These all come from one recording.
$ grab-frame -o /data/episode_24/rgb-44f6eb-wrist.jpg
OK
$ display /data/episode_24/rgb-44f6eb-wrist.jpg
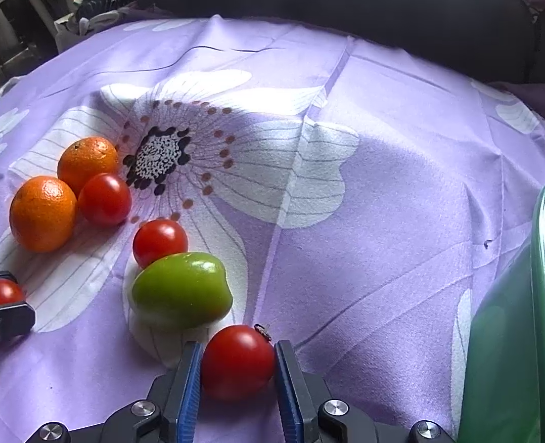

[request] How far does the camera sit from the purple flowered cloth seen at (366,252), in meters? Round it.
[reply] 0.13
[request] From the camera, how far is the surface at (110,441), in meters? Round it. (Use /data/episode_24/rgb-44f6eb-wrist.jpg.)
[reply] 0.05
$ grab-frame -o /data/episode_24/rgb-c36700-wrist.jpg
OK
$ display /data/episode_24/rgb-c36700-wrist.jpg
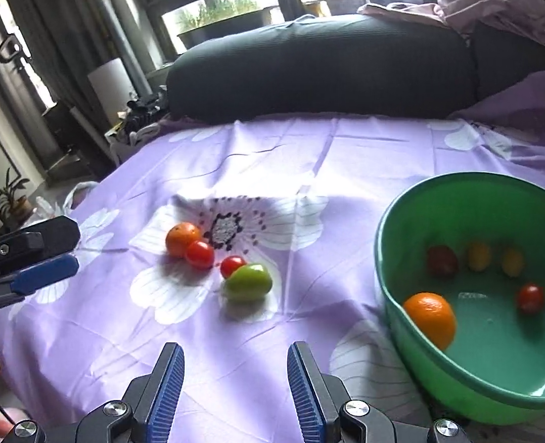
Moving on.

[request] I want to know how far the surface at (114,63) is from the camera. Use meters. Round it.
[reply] 1.07
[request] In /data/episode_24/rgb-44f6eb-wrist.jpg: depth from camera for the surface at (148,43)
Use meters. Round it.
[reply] 0.36
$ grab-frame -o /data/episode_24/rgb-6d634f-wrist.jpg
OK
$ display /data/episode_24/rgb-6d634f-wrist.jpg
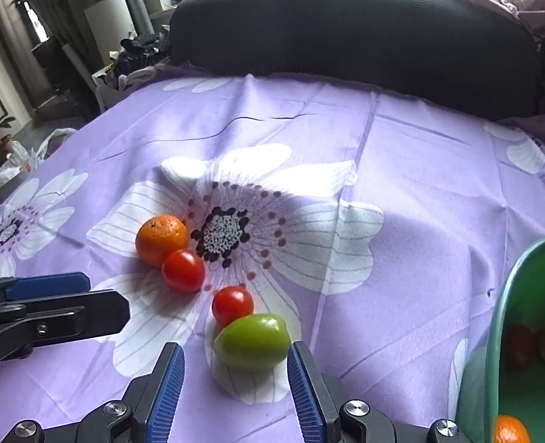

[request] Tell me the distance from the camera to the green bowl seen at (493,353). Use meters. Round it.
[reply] 0.09
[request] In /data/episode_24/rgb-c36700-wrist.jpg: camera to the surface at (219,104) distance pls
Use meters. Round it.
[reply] 0.72
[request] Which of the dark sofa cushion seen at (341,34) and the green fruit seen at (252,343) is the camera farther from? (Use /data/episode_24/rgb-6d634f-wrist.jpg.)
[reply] dark sofa cushion
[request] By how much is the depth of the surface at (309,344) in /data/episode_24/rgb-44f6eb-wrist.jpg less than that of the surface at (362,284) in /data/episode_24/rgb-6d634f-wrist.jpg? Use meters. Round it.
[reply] 0.07
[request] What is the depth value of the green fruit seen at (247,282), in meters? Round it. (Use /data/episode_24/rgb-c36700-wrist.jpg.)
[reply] 0.26
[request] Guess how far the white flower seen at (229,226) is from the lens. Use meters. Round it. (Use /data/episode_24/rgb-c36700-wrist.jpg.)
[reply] 0.35
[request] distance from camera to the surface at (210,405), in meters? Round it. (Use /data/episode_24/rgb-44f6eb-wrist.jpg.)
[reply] 0.10
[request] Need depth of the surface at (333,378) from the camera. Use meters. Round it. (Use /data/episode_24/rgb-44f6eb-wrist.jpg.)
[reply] 0.10
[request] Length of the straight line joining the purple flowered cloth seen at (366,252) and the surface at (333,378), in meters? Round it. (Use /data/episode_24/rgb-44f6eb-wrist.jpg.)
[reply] 0.05
